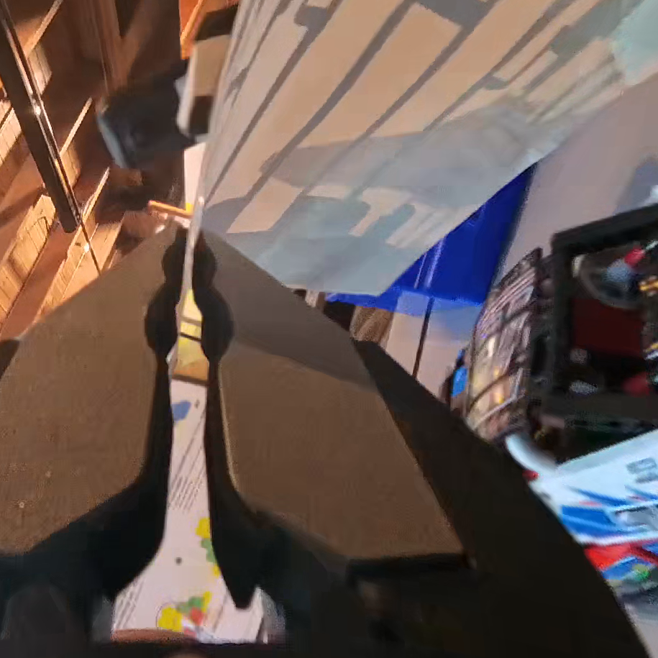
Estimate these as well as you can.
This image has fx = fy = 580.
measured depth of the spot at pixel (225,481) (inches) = 3
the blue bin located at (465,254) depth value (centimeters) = 49
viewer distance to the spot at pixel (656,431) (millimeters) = 187
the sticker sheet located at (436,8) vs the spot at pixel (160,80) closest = sticker sheet located at (436,8)
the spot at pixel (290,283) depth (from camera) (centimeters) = 18
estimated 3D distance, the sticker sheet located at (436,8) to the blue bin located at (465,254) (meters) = 0.38
